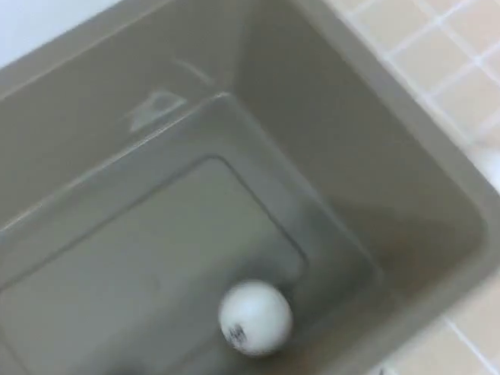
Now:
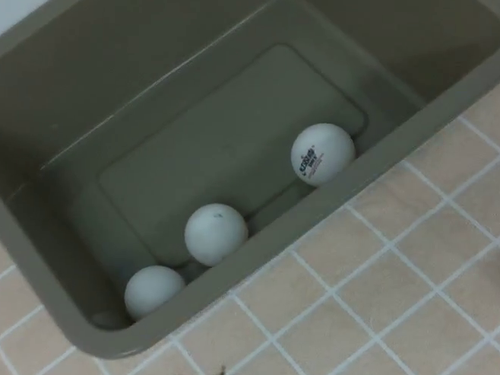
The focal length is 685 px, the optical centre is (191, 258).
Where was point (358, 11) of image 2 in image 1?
[307, 141]
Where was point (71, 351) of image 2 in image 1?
out of view
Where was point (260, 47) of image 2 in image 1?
[189, 156]
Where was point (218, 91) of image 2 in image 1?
[139, 206]
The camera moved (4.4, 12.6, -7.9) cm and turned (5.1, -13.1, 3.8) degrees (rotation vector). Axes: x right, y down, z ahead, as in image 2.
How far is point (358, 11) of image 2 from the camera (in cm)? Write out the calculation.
Match in image 1: (307, 141)
Lens distortion: small
Corrected for the turn = (307, 141) rotated by (-5.1, 13.1, -3.8) degrees = (468, 184)
Shift in y = 184 - 11 = 173 px
Pixels from centre = 184 - 258 = -74 px
Depth = (focal length * move down - pixels from centre * move ahead) / shift = (685 * 12.6 - (-74) * (-7.9)) / 173 = (8631 - 584.6) / 173 = 8046.4 / 173 = 46.5 cm
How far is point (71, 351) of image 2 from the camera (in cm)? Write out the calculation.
Match in image 1: out of view, so can't triangulate
Depth by eye ~ 44.3 cm
